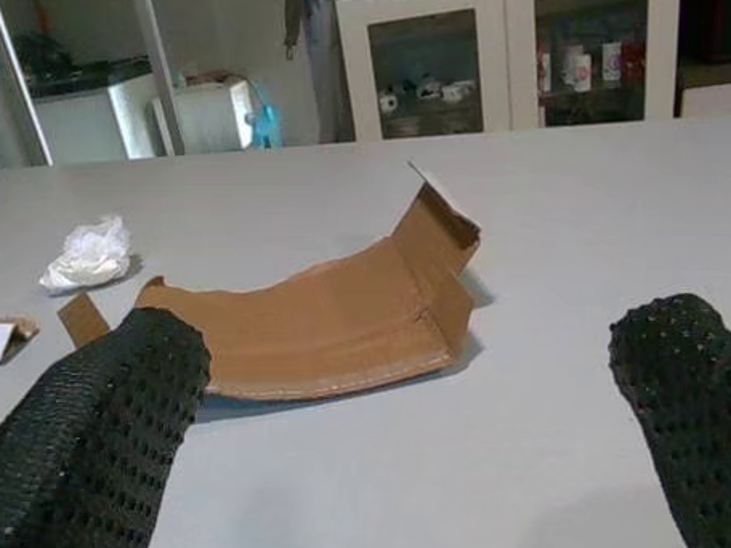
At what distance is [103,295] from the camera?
1.457ft

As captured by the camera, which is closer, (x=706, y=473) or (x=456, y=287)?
(x=706, y=473)

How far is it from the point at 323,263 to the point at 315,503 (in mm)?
200

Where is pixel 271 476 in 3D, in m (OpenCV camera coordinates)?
(-0.036, 0.079, 0.250)

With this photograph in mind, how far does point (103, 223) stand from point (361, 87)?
2.992 feet

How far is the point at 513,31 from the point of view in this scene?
1226 mm

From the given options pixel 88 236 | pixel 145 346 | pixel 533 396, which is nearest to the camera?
pixel 145 346

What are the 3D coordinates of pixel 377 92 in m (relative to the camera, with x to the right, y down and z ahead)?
(0.025, -0.372, 1.316)

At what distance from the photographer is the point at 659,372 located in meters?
0.091

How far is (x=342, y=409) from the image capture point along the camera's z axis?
0.281m

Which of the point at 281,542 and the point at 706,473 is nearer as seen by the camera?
the point at 706,473

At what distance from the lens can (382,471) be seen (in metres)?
0.244

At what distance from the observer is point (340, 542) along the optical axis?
0.707 feet

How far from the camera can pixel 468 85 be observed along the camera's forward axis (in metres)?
1.289

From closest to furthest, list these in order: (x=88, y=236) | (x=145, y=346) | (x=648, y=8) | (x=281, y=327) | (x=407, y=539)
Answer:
(x=145, y=346) → (x=407, y=539) → (x=281, y=327) → (x=88, y=236) → (x=648, y=8)

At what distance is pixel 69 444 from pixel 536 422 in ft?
0.721

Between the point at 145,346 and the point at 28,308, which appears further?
the point at 28,308

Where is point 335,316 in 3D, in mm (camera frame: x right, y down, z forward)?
(-16, 24, 362)

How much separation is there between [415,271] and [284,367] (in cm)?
10.0

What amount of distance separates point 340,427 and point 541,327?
0.117 m

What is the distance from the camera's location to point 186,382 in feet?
0.290

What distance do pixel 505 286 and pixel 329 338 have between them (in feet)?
0.350

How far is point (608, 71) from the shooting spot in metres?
1.261
